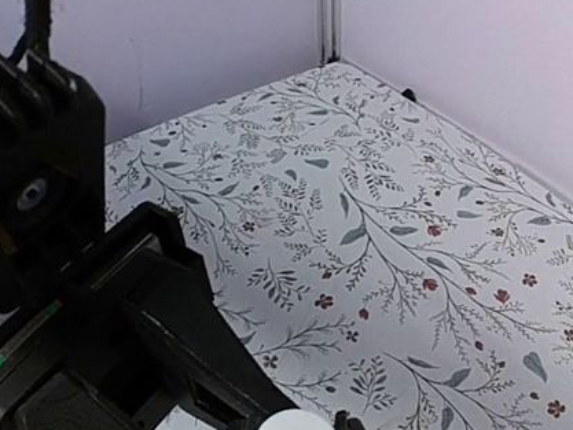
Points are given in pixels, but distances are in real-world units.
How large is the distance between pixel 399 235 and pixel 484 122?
251 mm

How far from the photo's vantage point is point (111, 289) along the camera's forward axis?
12.5 cm

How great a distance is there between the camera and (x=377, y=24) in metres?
0.711

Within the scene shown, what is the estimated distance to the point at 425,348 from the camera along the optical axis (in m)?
0.391

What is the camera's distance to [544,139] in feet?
1.752

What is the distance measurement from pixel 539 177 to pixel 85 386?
59.9 centimetres

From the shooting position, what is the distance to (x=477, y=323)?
40.4cm

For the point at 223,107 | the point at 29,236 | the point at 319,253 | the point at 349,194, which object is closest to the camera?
the point at 29,236

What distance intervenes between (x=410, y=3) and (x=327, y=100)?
196mm

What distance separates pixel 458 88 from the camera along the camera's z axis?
2.067 ft

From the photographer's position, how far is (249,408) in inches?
4.42

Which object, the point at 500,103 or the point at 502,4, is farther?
the point at 500,103

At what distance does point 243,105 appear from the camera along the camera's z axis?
27.47 inches

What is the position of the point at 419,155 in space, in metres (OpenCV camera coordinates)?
(0.173, -0.076, 0.588)

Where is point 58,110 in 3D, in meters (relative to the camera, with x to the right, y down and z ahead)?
(-0.039, -0.017, 0.072)

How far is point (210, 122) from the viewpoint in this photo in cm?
66.7

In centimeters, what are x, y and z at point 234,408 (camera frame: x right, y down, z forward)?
(-1.4, 5.3, 12.1)

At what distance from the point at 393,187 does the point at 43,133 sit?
50.4cm

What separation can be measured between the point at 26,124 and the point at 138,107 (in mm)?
685

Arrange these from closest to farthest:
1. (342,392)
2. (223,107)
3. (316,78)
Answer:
(342,392) < (223,107) < (316,78)

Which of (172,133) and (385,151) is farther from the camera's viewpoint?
(172,133)

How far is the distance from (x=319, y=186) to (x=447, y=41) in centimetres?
28.6

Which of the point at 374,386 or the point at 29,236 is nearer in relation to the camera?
the point at 29,236
